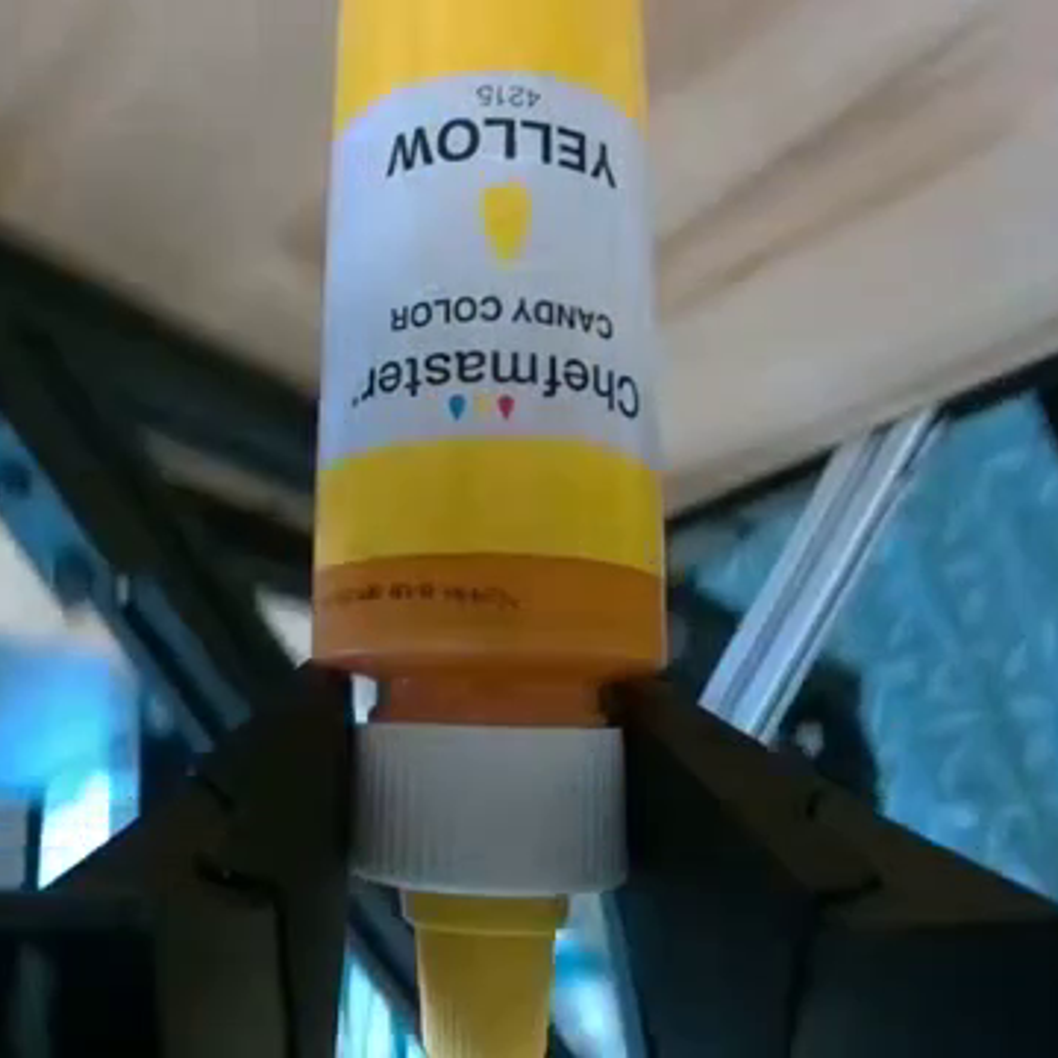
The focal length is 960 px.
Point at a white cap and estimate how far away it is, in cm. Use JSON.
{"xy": [492, 803], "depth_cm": 8.5}
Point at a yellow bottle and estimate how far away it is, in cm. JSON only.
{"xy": [492, 512], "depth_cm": 8.8}
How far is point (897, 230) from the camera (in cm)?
21.0
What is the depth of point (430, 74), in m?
0.095
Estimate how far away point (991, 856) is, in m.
1.762
